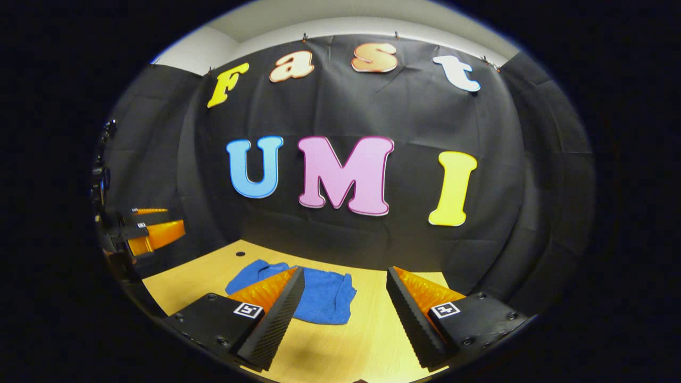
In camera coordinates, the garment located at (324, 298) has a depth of 49.2 cm.
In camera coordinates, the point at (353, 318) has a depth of 40.3 cm.
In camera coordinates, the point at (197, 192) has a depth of 78.3 cm.
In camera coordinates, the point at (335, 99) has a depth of 56.5 cm.
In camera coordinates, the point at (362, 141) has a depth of 57.8 cm.
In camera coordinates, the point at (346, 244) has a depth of 70.4 cm.
